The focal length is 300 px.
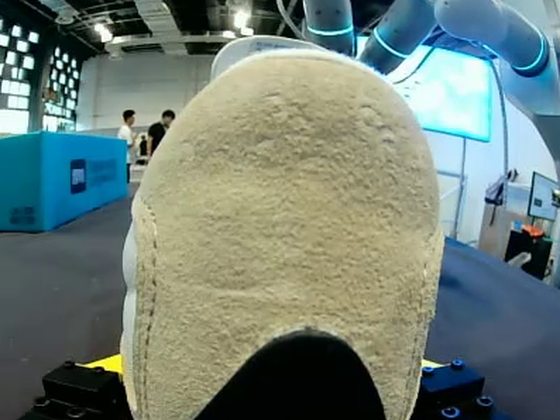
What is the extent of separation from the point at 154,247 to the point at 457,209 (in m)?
3.377

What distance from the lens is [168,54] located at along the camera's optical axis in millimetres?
5811

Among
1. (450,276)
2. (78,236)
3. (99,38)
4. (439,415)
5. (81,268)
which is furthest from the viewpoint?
(99,38)

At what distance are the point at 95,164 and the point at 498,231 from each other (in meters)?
2.918

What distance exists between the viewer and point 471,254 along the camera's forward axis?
14.68 inches

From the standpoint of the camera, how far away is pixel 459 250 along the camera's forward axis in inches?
15.28

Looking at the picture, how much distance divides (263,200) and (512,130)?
3.447 m

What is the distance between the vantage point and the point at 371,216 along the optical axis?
0.059 m

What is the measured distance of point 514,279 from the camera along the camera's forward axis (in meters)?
0.275

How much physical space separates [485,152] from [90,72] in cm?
754.5

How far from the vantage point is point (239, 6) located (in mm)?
5080

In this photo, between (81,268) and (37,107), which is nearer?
(81,268)

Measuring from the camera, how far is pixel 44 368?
0.099 metres

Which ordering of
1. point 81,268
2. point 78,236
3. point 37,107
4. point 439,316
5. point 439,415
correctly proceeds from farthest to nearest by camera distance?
point 37,107 → point 78,236 → point 81,268 → point 439,316 → point 439,415

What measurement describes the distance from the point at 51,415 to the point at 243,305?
0.061 m

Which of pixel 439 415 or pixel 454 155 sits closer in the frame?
pixel 439 415

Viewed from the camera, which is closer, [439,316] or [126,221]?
[439,316]

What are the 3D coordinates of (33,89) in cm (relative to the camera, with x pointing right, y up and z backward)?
(-517.4, 276.0, -435.5)

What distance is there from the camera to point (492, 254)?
2.202 m

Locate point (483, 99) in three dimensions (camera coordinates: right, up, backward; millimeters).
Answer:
(1412, 801, -1625)

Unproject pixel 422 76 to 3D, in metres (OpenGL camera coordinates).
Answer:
(0.988, 0.940, -1.758)

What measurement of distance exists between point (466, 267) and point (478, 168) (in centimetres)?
316.0

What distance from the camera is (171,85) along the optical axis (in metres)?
5.935
